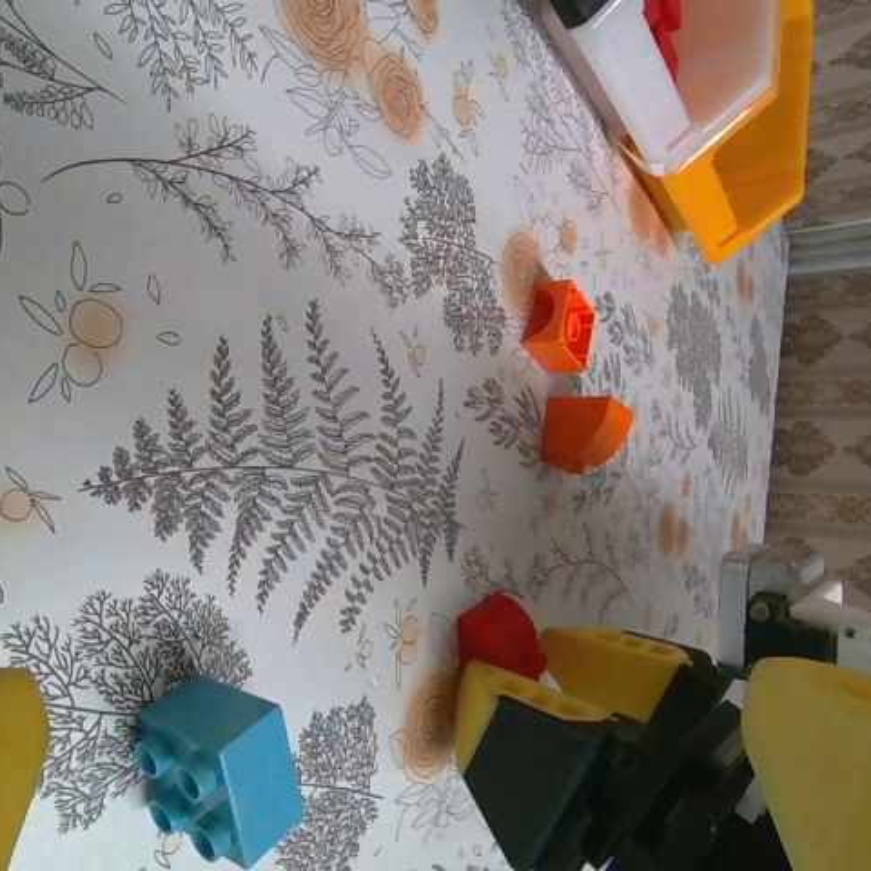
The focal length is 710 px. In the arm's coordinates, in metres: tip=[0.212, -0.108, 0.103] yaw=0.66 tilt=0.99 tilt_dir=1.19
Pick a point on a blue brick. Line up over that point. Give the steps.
Blue brick: pixel (215, 757)
Where the gripper would land: (44, 599)
Gap right in the picture ≈ 0.021 m
Gap up in the picture ≈ -0.034 m
Picture right, in the arm's axes = (cos(yaw), sin(yaw)) = (cos(0.66), sin(0.66)) = (0.790, 0.613)
Picture up, in the arm's axes = (-sin(yaw), cos(yaw)) = (-0.613, 0.790)
Move = gap right · picture right + gap up · picture up = 0.021 · (0.790, 0.613) + (-0.034) · (-0.613, 0.790) = (0.037, -0.014) m
Goal = tip + move = (0.212, -0.108) + (0.037, -0.014) = (0.249, -0.122) m
Length of the move = √(0.037² + (-0.014)²) = 0.040 m
Already lined up (within 0.02 m)? 0.040 ≥ 0.02, so no
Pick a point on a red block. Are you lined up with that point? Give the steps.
Red block: pixel (496, 630)
Where the gripper would land: (44, 599)
Gap right in the picture ≈ 0.175 m
Gap up in the picture ≈ -0.046 m
Picture right, in the arm's axes = (cos(yaw), sin(yaw)) = (cos(0.66), sin(0.66)) = (0.790, 0.613)
Picture up, in the arm's axes = (-sin(yaw), cos(yaw)) = (-0.613, 0.790)
Move = gap right · picture right + gap up · picture up = 0.175 · (0.790, 0.613) + (-0.046) · (-0.613, 0.790) = (0.166, 0.071) m
Goal = tip + move = (0.212, -0.108) + (0.166, 0.071) = (0.378, -0.037) m
Length of the move = √(0.166² + 0.071²) = 0.181 m
Lined up (within 0.02 m)? 0.181 ≥ 0.02, so no
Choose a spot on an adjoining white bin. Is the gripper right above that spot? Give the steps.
Adjoining white bin: pixel (726, 40)
Where the gripper would land: (44, 599)
Gap right in the picture ≈ 0.344 m
Gap up in the picture ≈ 0.242 m
Picture right, in the arm's axes = (cos(yaw), sin(yaw)) = (cos(0.66), sin(0.66)) = (0.790, 0.613)
Picture up, in the arm's axes = (-sin(yaw), cos(yaw)) = (-0.613, 0.790)
Move = gap right · picture right + gap up · picture up = 0.344 · (0.790, 0.613) + 0.242 · (-0.613, 0.790) = (0.123, 0.402) m
Goal = tip + move = (0.212, -0.108) + (0.123, 0.402) = (0.335, 0.294) m
Length of the move = √(0.123² + 0.402²) = 0.420 m
Lined up (within 0.02 m)? 0.420 ≥ 0.02, so no
